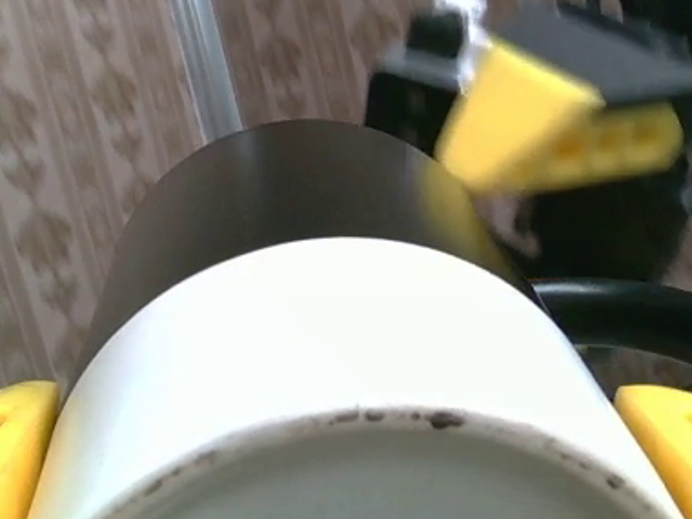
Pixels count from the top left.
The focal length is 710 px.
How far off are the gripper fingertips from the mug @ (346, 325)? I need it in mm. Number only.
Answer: 29
